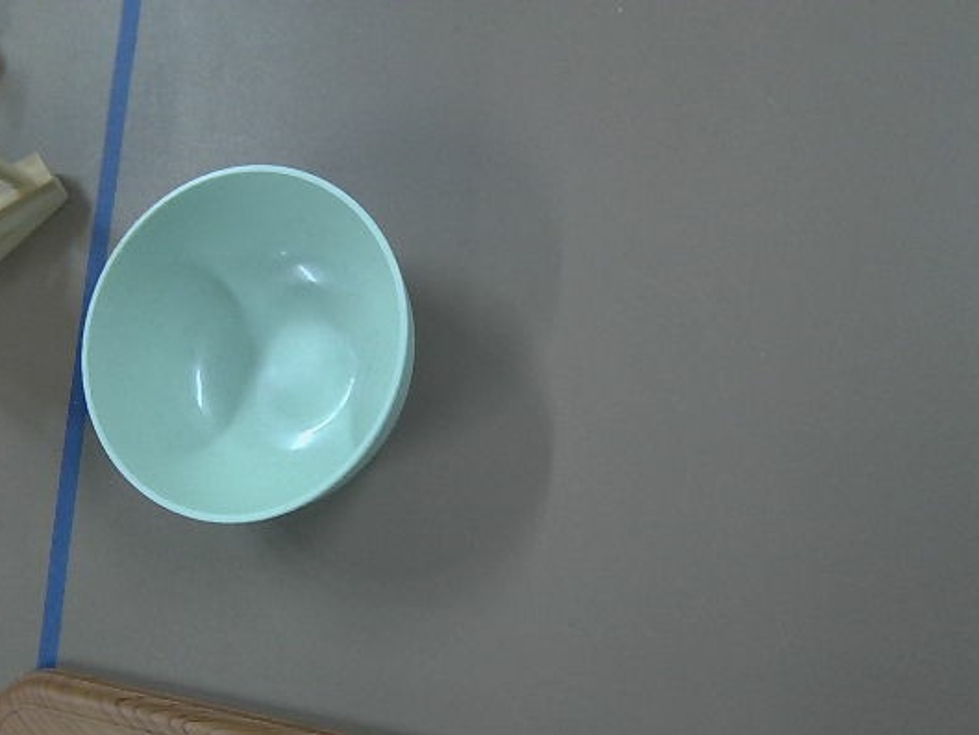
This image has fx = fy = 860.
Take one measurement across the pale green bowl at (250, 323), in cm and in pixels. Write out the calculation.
Actual span: about 13.4 cm
Edges: (247, 167), (247, 521)
Span in the image = 521 - 167 = 354 px
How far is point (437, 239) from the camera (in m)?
0.364
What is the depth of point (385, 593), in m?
0.350
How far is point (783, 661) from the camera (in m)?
0.308
